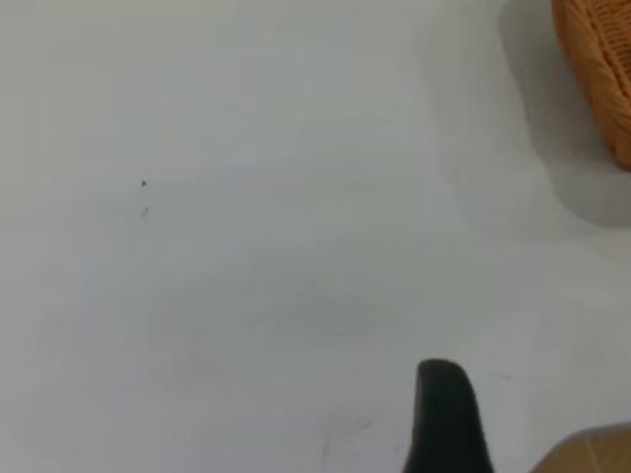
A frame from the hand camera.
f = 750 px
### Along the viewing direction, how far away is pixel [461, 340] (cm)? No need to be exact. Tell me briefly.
Maybe 44 cm.

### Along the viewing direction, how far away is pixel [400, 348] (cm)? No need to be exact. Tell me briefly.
Maybe 44 cm.

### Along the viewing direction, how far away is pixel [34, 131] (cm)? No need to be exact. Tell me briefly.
Maybe 52 cm.

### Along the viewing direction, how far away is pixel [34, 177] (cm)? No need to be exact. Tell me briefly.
Maybe 51 cm.

